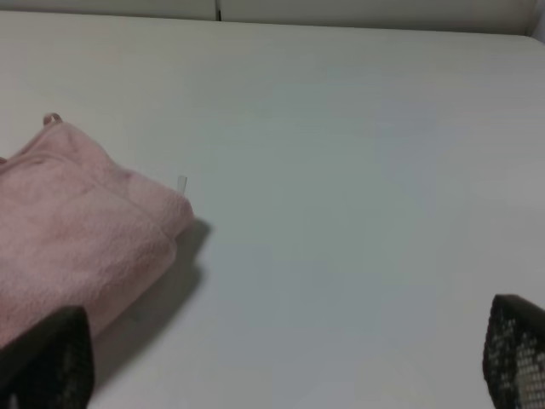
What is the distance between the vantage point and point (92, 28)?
579 millimetres

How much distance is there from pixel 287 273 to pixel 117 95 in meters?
0.261

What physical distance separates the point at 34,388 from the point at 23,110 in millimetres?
424

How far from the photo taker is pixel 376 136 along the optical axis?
0.454m

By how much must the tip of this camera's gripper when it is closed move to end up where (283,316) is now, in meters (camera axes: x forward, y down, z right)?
(0.192, 0.035, 0.003)

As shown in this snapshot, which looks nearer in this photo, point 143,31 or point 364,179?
point 364,179

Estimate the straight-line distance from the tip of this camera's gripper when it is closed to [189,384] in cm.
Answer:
17.7

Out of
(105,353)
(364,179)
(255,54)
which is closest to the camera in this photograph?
(105,353)

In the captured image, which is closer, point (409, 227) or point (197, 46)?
point (409, 227)

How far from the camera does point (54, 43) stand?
0.551 m

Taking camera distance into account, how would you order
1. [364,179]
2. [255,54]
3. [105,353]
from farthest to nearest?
1. [255,54]
2. [364,179]
3. [105,353]

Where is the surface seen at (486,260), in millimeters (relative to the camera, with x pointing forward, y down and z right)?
(352, 35, 147)

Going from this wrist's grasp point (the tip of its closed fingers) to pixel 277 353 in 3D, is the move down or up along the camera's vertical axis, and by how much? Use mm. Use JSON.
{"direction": "down", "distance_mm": 52}

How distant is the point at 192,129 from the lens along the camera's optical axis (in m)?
0.448

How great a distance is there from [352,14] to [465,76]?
6.29 inches

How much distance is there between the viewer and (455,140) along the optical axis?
1.493 feet

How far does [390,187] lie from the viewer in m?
0.403

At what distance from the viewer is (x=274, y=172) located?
1.338 feet

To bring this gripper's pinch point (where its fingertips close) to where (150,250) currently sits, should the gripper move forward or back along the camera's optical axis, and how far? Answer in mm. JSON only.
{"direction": "forward", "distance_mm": 169}

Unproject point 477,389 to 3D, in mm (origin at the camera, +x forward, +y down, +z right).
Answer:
(282, 99, 112)

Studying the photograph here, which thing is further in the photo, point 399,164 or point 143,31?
point 143,31

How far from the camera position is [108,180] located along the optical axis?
0.326 metres

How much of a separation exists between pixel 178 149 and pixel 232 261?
131 mm

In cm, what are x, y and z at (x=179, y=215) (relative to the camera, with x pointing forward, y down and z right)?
(31.9, 0.4, -5.7)

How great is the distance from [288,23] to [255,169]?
0.934 feet

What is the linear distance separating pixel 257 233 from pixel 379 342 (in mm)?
111

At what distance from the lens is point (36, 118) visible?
0.451 metres
